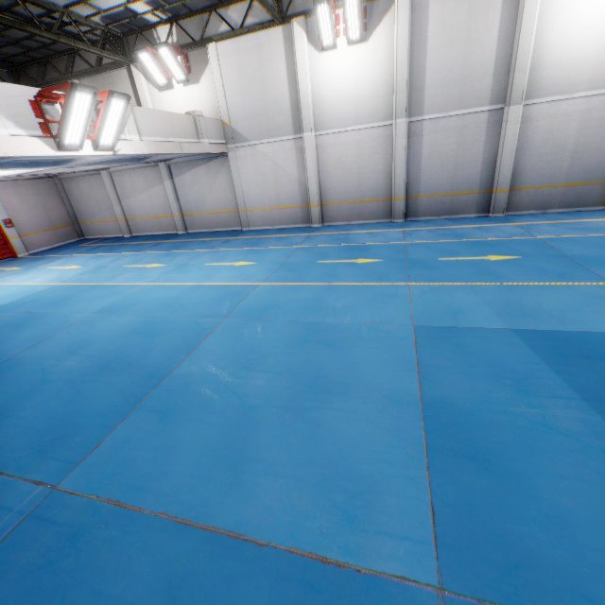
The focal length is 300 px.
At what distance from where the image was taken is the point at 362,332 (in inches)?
224

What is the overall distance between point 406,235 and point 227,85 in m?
10.4

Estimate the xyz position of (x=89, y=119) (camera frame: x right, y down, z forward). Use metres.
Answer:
(-5.18, -4.44, 7.35)

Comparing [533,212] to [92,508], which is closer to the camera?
[92,508]

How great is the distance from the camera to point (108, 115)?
25.6ft

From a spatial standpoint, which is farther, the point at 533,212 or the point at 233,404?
the point at 533,212

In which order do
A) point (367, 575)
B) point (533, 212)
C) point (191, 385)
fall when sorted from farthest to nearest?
1. point (533, 212)
2. point (191, 385)
3. point (367, 575)

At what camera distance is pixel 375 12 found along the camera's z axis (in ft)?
36.7

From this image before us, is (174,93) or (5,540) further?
(174,93)

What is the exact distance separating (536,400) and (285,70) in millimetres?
14611

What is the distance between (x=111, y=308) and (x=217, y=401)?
5.60 metres

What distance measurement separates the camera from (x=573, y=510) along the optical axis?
2.65 metres

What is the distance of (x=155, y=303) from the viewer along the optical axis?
8141 millimetres

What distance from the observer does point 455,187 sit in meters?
12.9

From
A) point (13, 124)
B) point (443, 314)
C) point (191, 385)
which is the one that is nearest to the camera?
point (191, 385)

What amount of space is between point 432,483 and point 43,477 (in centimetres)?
438

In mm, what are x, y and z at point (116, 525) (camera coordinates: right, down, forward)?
(-1828, 2191, 2977)

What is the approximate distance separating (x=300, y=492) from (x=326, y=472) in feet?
1.15

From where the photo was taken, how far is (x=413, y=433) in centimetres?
355

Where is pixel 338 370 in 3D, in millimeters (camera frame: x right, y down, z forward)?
(573, 1064, 4762)

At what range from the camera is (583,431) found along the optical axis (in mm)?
3334

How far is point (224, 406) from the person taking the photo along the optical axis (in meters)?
4.30

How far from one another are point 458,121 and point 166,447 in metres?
14.4
